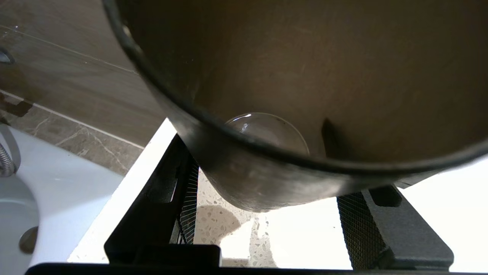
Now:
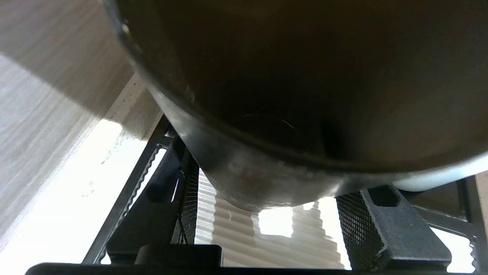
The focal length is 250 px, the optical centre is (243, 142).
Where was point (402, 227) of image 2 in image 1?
on the gripper
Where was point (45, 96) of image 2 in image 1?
out of view
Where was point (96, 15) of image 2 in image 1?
out of view
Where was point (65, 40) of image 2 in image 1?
out of view
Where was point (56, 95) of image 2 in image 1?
out of view
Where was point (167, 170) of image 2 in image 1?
on the gripper
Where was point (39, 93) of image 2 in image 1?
out of view
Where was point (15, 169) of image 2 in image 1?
out of view
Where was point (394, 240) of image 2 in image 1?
on the gripper
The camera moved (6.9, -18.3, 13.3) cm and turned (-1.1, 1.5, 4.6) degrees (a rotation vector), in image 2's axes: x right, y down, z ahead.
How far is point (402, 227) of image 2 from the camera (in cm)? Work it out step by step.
Same point in image 1: it moves with the camera, so can't triangulate
Depth by eye ≈ 7.2 cm
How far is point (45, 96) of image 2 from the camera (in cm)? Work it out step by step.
Same point in image 1: out of view, so can't triangulate
Depth by eye ≈ 14.0 cm
